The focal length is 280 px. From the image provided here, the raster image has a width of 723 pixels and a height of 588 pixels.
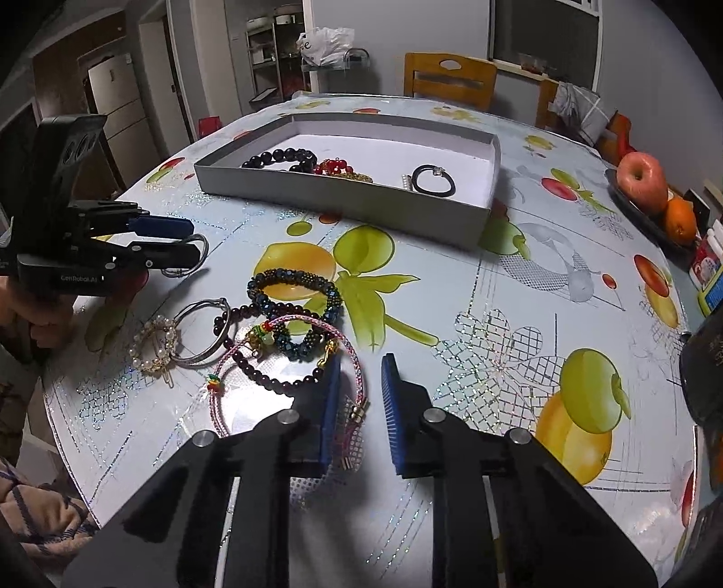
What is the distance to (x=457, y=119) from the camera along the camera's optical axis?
0.427 m

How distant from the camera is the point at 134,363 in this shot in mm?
130

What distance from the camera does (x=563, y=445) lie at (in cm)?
9.5

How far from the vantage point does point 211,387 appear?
0.120 metres

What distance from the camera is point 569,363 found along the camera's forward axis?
123 mm

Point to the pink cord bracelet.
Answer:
(357, 362)

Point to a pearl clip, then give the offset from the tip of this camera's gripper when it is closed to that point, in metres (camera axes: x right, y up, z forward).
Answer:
(156, 344), offset (-0.130, 0.006, 0.012)

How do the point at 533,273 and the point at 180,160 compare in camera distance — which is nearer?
the point at 533,273

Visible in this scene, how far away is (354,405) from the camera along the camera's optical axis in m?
0.120

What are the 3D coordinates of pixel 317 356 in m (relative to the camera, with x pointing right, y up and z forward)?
(-0.020, -0.030, 0.137)

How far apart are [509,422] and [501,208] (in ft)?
0.622

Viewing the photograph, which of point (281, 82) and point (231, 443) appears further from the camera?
point (281, 82)

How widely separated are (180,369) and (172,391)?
14 mm

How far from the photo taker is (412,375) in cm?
12.9

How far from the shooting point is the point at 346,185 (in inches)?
7.23

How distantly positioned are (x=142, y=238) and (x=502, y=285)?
331mm

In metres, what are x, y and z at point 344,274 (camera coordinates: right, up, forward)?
(-0.009, 0.014, 0.173)

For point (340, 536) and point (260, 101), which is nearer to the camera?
point (340, 536)

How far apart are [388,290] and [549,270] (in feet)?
0.410
